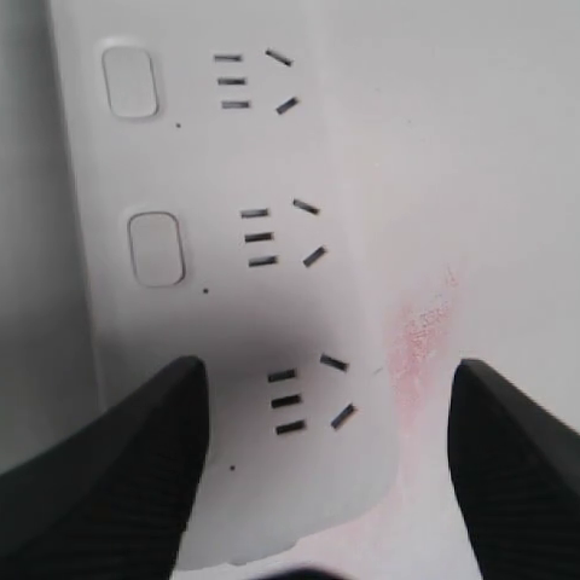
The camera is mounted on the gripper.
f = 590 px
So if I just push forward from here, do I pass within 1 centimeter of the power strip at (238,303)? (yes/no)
no
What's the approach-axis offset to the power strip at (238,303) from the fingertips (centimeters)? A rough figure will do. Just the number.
4
